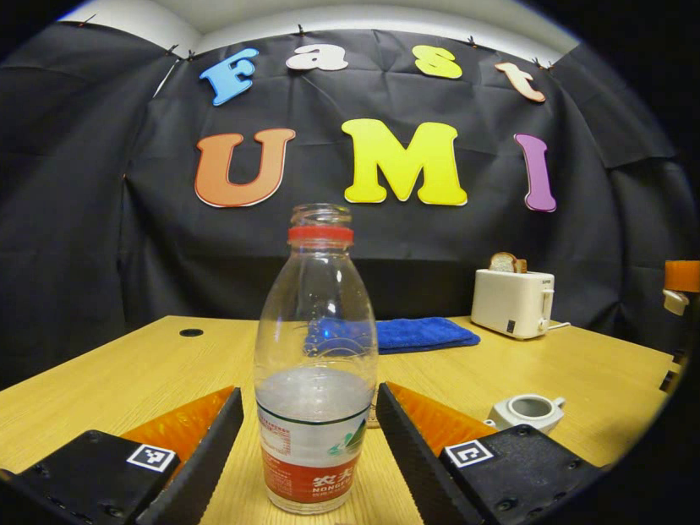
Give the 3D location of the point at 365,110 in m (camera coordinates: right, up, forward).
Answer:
(0.064, 0.519, 0.695)

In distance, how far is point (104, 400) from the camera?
16.7cm

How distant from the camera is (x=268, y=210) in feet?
2.191

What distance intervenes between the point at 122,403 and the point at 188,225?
0.569 metres

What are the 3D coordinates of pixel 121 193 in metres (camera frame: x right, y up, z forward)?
(-0.668, 0.260, 0.571)

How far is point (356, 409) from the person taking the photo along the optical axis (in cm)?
10.1

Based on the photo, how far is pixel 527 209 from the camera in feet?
2.240

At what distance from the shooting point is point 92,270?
0.485 meters

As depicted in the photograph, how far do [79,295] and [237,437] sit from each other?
0.671m

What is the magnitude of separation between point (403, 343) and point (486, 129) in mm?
773

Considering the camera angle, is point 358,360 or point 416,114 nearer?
point 358,360

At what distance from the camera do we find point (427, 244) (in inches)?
26.93

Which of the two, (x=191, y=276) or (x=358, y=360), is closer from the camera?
(x=358, y=360)

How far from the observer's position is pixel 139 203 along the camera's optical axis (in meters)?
0.601

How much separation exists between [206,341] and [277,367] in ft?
1.440

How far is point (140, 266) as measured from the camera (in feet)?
2.025

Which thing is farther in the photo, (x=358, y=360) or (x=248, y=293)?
(x=248, y=293)
